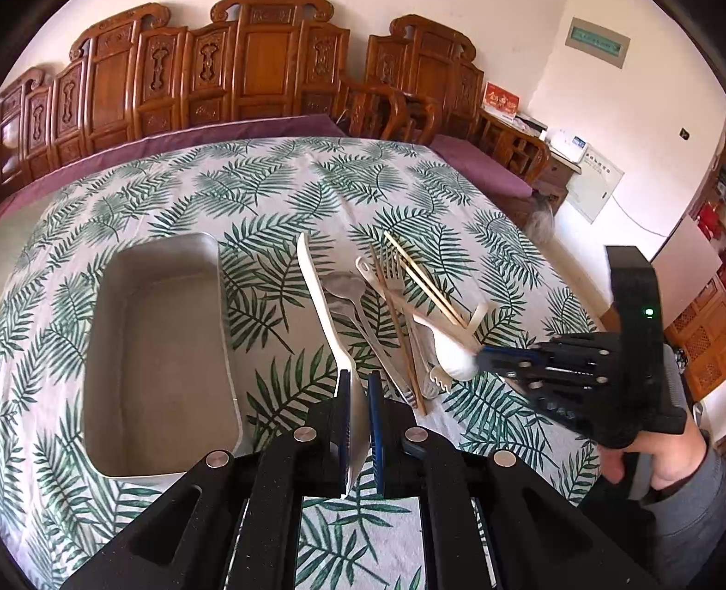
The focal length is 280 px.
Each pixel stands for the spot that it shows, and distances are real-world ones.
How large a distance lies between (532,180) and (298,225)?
4.153ft

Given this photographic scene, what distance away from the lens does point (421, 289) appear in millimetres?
325

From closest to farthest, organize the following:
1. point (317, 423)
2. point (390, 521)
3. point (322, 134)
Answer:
point (317, 423) → point (390, 521) → point (322, 134)

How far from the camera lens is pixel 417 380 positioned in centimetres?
24.4

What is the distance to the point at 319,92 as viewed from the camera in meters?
1.006

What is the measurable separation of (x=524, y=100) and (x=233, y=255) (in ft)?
6.799

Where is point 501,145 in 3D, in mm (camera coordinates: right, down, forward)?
(713, -780, 1194)

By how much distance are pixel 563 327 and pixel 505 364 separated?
0.779 feet

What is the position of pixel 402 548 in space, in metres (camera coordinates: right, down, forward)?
(0.030, 0.185, 0.145)

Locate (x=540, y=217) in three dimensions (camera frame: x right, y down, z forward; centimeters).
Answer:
(110.7, -49.4, 148.1)

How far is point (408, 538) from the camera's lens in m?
0.151

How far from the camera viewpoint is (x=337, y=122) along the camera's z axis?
99.9 centimetres

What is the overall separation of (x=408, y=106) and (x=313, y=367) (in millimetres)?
906

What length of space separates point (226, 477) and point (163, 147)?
108.7 centimetres

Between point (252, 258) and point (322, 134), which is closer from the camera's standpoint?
point (252, 258)

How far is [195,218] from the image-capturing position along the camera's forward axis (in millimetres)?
328

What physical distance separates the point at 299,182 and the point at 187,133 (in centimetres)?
80.4

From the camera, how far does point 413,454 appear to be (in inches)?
2.85

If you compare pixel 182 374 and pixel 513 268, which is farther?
pixel 513 268

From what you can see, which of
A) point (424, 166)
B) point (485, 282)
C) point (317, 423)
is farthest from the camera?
point (424, 166)

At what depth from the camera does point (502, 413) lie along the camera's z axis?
0.238m

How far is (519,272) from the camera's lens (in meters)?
0.402

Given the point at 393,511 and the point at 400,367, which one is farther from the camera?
the point at 400,367
